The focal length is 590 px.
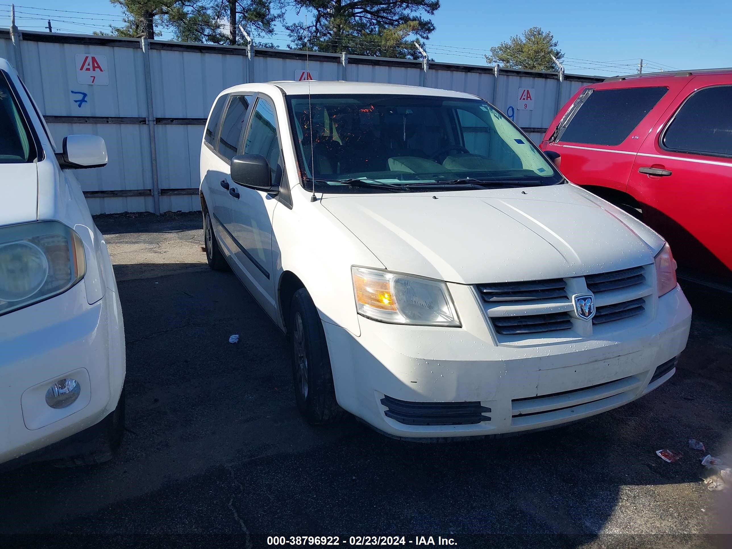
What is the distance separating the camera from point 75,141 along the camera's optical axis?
11.0ft

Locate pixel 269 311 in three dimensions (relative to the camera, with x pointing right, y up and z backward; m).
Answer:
(-0.61, -0.24, -3.76)

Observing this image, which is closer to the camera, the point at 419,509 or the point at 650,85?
the point at 419,509

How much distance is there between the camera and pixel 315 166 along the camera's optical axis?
3.40 m

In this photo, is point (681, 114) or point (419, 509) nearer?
point (419, 509)

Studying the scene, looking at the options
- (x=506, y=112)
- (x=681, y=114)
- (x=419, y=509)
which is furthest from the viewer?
(x=506, y=112)

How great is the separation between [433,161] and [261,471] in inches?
84.3

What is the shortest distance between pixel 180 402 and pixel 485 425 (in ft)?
6.04

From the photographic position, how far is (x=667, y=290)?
2961mm

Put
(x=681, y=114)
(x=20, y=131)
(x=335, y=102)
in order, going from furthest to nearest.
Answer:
(x=681, y=114), (x=335, y=102), (x=20, y=131)

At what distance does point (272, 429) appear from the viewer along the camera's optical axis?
10.3 ft

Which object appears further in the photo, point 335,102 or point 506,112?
point 506,112

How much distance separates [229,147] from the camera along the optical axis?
15.6ft

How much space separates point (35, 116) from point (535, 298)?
2.83 m

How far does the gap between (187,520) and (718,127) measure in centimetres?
441

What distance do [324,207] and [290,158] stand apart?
1.84 feet

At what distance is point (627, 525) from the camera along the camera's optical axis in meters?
2.44

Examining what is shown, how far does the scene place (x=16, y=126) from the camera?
3.08 m

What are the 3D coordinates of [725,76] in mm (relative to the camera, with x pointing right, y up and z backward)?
(2712, 1493, -4457)

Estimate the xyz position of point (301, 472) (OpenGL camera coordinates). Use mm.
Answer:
(-300, -924, -2754)

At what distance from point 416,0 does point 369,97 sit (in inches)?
896

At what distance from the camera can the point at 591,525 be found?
2432 mm

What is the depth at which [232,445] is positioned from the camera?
9.77ft
